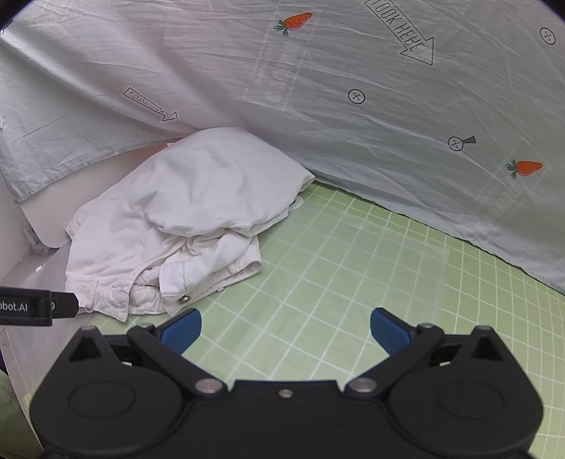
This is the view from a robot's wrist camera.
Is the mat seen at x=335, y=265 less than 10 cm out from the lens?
no
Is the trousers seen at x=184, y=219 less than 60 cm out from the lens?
yes
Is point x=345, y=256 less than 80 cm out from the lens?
yes
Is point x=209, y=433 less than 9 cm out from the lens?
yes
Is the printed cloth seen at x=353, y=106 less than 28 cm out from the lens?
no
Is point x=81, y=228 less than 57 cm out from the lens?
yes
